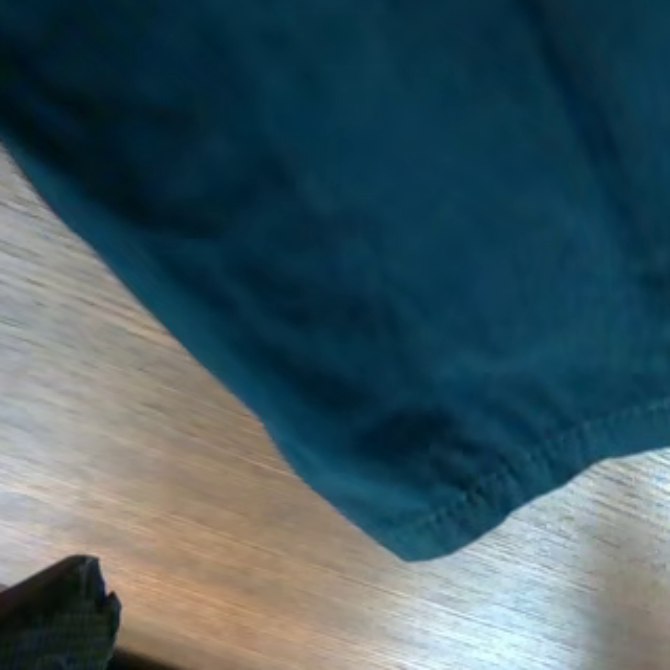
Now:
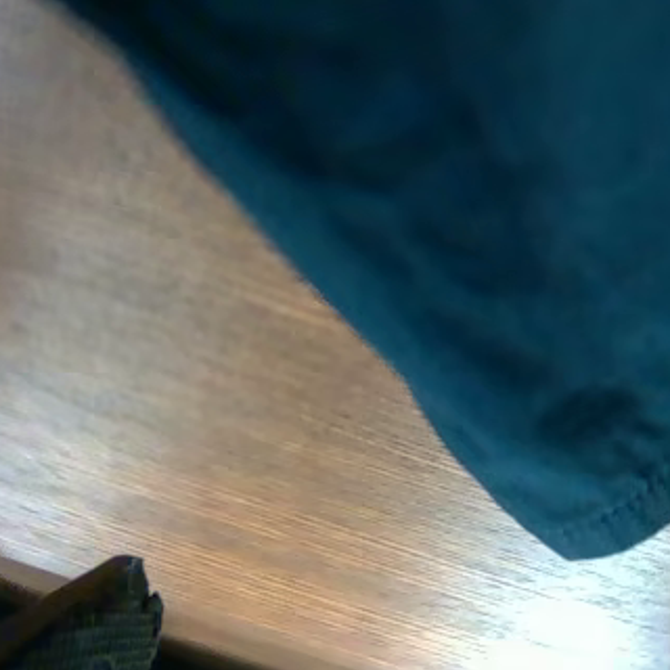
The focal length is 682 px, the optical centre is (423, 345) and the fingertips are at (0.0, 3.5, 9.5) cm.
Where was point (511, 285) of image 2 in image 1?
[328, 319]
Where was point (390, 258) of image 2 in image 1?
[216, 295]
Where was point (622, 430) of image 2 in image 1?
[440, 446]
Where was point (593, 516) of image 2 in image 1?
[418, 522]
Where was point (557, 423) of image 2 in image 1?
[378, 440]
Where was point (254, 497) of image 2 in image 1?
[125, 498]
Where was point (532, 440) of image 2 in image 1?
[354, 455]
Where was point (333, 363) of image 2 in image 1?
[185, 378]
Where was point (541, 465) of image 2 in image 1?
[364, 477]
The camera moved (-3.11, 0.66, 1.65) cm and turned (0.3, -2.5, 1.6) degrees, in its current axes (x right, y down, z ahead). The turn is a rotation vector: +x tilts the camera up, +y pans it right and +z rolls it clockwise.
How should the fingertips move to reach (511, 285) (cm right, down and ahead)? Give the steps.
Match in image 1: (328, 319)
Lens distortion: small
Corrected for the turn = (328, 319) rotated by (-0.3, 2.5, -1.6) degrees = (358, 325)
Disparity in x = 358 - 511 = -153 px
Pixels from centre = 358 - 423 = -65 px
Depth = (focal length * move right - pixels from centre * move ahead) / disparity = (682 * (-3.11) - (-65) * 1.65) / (-153) = (-2121.02 - (-107.25)) / (-153) = -2013.77 / (-153) = 13.2 cm
Right of the camera = (x - centre x) * depth / focal length = (511 - 423) * 13.2 / 682 = 1.7 cm
Down from the camera = (y - centre y) * depth / focal length = (285 - 345) * 13.2 / 682 = -1.2 cm
Offset = (right, down, depth) - fingertips = (1.7, -1.2, 13.2) - (0.0, 3.5, 9.5) = (1.7, -4.7, 3.7) cm
If I closed now, would that point be between the fingertips? no
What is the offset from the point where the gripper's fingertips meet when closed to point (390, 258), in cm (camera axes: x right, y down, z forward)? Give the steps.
Match in image 1: (216, 295)
Lens distortion: small
Corrected for the turn = (216, 295) rotated by (-0.3, 2.5, -1.6) degrees = (247, 304)
Disparity in x = 247 - 390 = -143 px
Pixels from centre = 247 - 423 = -176 px
Depth = (focal length * move right - pixels from centre * move ahead) / disparity = (682 * (-3.11) - (-176) * 1.65) / (-143) = (-2121.02 - (-290.4)) / (-143) = -1830.62 / (-143) = 12.8 cm
Right of the camera = (x - centre x) * depth / focal length = (390 - 423) * 12.8 / 682 = -0.6 cm
Down from the camera = (y - centre y) * depth / focal length = (258 - 345) * 12.8 / 682 = -1.6 cm
Offset = (right, down, depth) - fingertips = (-0.6, -1.6, 12.8) - (0.0, 3.5, 9.5) = (-0.6, -5.1, 3.3) cm
If I closed now, would that point be between the fingertips? no
